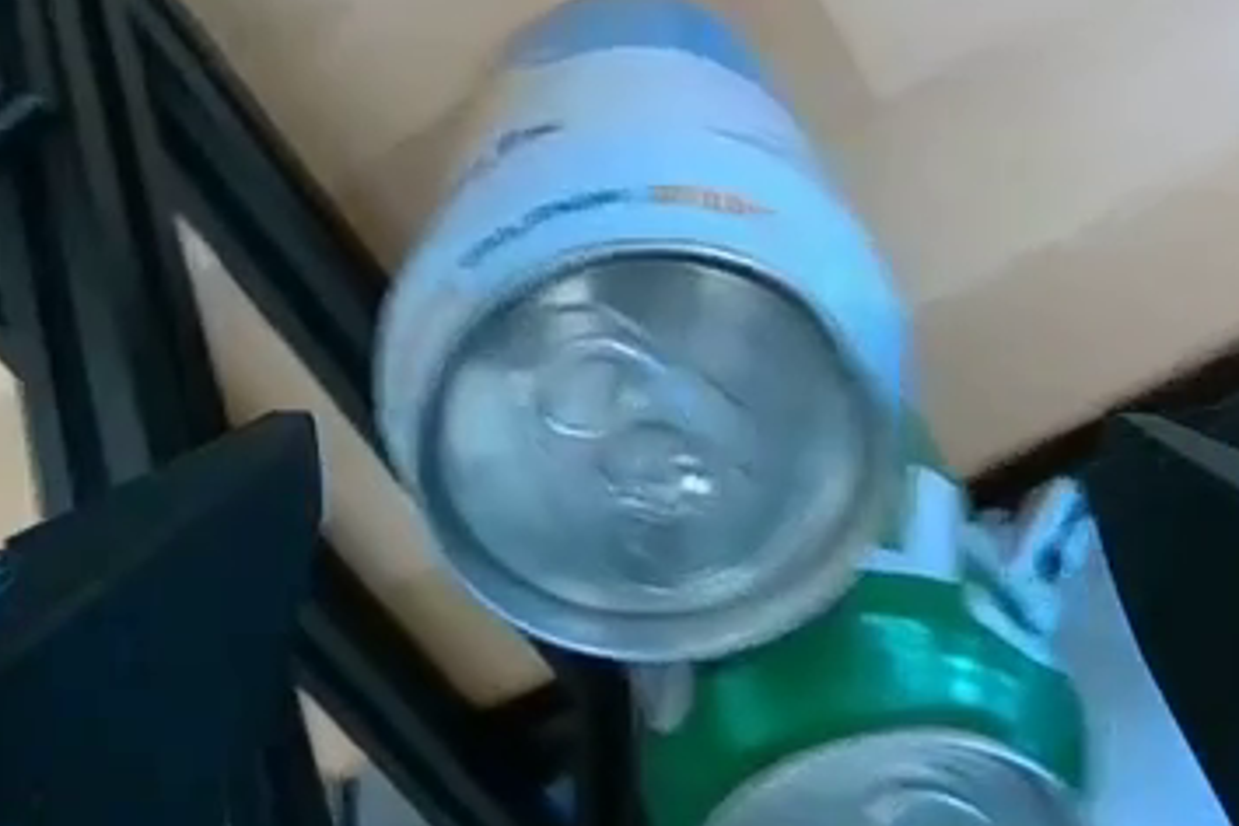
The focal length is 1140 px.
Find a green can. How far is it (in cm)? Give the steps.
Location: (862, 750)
Opposite edges: (638, 694), (1076, 694)
Size in pixels = 1076 - 638 = 438 px
Physical size ~ 6.2 cm
Distance = focal length * physical size / size in pixels = 1140 * 6.2 / 438 = 16.1 cm
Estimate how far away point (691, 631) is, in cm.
14.4
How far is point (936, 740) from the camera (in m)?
0.148
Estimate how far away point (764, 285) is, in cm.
12.3
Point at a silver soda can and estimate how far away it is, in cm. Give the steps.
Location: (645, 376)
Opposite edges: (409, 486), (844, 211)
Size in pixels = sqrt((844 - 409)**2 + (486 - 211)**2) = 515 px
Physical size ~ 6.2 cm
Distance = focal length * physical size / size in pixels = 1140 * 6.2 / 515 = 13.7 cm
